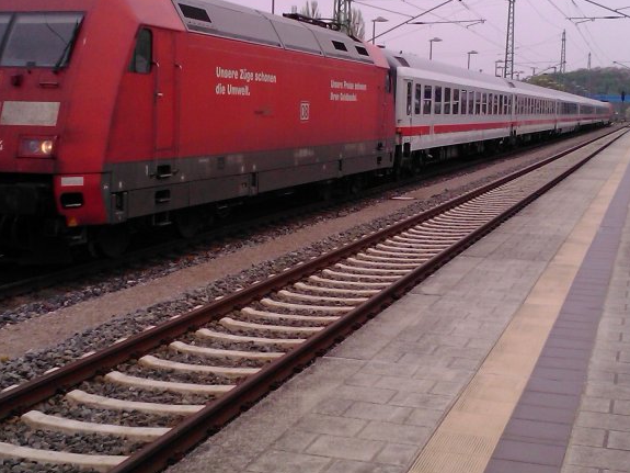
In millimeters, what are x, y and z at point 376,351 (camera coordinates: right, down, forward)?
(455, 858, 7000)

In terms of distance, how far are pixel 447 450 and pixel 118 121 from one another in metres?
6.11

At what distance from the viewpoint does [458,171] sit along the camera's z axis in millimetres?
29081

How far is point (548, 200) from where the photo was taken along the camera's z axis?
1846cm

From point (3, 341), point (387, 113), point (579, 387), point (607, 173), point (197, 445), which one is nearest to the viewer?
point (197, 445)

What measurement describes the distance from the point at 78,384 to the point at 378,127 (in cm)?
1461

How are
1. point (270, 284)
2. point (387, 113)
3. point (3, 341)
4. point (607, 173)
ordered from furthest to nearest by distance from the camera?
1. point (607, 173)
2. point (387, 113)
3. point (270, 284)
4. point (3, 341)

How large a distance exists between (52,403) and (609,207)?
44.0 ft

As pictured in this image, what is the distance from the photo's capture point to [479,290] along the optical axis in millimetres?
9334

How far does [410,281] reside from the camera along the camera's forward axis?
31.3ft

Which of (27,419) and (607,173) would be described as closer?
(27,419)

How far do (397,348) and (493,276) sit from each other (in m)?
3.32

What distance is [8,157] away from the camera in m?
9.48

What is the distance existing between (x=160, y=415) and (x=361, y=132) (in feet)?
44.8

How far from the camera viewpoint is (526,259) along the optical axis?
1119 cm

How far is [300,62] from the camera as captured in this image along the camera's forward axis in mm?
15283

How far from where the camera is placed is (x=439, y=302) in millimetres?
8776

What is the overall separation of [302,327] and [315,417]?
260cm

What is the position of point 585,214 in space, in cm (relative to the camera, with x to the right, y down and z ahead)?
(459, -38, 1604)

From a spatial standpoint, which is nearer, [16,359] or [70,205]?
[16,359]

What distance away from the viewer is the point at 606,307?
334 inches

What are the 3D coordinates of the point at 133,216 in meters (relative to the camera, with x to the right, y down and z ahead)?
(-2.06, -0.22, 10.37)

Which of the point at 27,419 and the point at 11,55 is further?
the point at 11,55
